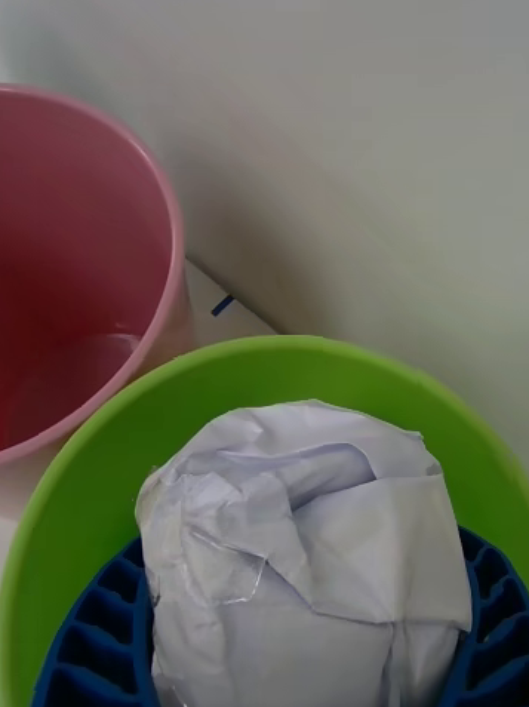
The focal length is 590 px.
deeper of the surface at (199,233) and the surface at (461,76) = The surface at (199,233).
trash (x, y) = (301,598)
